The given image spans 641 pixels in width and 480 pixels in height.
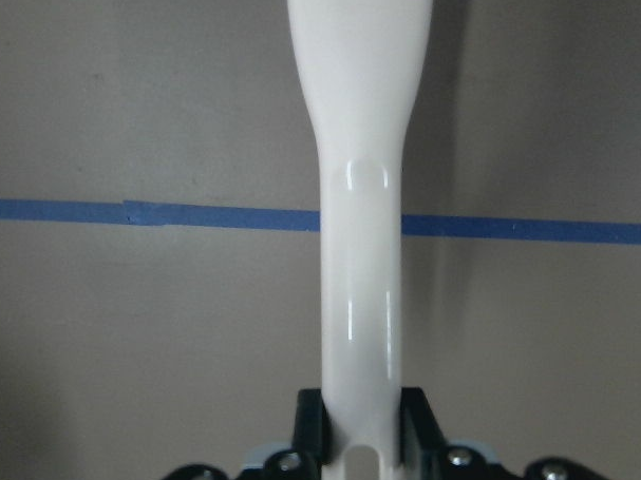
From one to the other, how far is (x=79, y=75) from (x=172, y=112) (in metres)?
0.038

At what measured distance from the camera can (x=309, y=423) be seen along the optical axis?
0.133 meters

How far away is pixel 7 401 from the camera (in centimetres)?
25.9

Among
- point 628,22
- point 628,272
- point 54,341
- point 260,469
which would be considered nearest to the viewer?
point 260,469

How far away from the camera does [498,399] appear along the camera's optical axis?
251mm

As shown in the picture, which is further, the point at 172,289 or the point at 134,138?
the point at 172,289

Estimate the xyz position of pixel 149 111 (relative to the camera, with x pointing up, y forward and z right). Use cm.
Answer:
(5.2, 19.9, -7.0)

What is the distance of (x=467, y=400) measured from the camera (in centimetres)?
25.2

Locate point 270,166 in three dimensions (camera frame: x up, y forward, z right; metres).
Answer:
(0.031, 0.207, -0.021)

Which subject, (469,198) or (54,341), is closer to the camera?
(469,198)

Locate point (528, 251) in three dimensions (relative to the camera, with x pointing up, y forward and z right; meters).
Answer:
(-0.005, 0.219, 0.094)

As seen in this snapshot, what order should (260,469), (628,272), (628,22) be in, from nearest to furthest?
(260,469)
(628,22)
(628,272)

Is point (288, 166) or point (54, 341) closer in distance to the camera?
point (288, 166)

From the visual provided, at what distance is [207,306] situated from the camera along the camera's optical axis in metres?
0.234

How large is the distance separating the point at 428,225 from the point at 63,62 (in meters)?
0.163

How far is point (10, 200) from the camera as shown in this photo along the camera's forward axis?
0.216m

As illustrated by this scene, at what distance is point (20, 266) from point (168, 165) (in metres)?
0.089

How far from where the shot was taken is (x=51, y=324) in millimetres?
240

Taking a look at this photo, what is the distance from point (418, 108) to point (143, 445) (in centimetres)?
22.7

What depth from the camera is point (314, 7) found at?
135 mm

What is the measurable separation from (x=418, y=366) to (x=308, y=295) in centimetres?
6.8

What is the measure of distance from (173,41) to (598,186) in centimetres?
18.5

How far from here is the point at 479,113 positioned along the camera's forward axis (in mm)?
196
